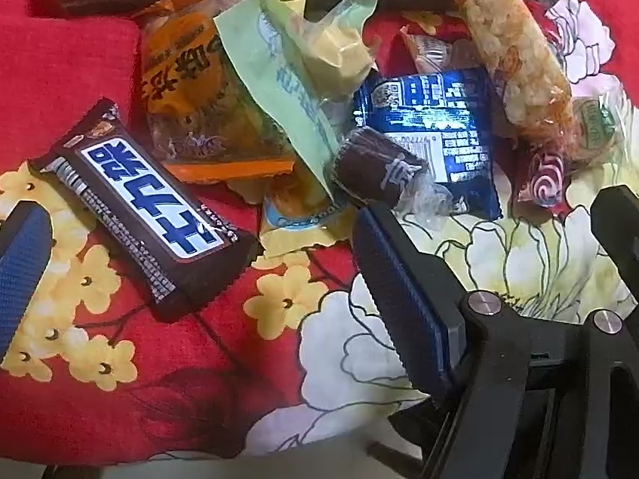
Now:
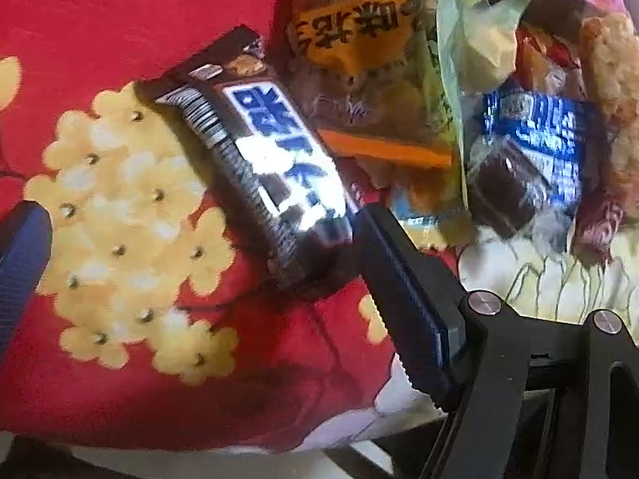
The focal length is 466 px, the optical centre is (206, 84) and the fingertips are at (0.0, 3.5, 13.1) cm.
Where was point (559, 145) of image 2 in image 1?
[447, 118]
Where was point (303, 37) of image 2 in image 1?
[145, 94]
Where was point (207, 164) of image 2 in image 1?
[86, 212]
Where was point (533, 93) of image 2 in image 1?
[399, 78]
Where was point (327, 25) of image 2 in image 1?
[159, 79]
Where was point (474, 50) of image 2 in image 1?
[313, 59]
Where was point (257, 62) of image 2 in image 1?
[108, 124]
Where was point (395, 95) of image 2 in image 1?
[228, 122]
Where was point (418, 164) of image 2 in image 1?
[266, 175]
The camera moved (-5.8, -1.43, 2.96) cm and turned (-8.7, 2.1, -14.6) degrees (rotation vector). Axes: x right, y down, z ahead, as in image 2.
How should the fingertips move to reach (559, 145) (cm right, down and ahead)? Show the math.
Same point in image 1: (447, 118)
Lens distortion: too large to triangulate
Depth: about 15.4 cm
Right of the camera: about 14.9 cm
Down from the camera: about 2.6 cm
Offset = (right, down, depth) - fingertips = (14.9, 2.6, 15.4) - (0.0, 3.5, 13.1) = (14.9, -0.9, 2.3) cm
Between the fingers? no
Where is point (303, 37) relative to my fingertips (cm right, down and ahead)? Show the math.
Same point in image 1: (145, 94)
Lens distortion: small
With the camera's turn undone = (145, 94) rotated by (8.7, -2.1, 14.6) degrees = (135, 5)
Shift in x = 135 - 303 = -168 px
Pixels from centre = 135 - 206 = -71 px
Depth = (focal length * move right - pixels from centre * move ahead) / shift = (466 * (-5.8) - (-71) * 2.96) / (-168) = (-2702.8 - (-210.16)) / (-168) = -2492.64 / (-168) = 14.8 cm
Right of the camera = (x - centre x) * depth / focal length = (303 - 206) * 14.8 / 466 = 3.1 cm
Down from the camera = (y - centre y) * depth / focal length = (37 - 84) * 14.8 / 466 = -1.5 cm
Offset = (right, down, depth) - fingertips = (3.1, -1.5, 14.8) - (0.0, 3.5, 13.1) = (3.1, -5.0, 1.7) cm
Between the fingers? no
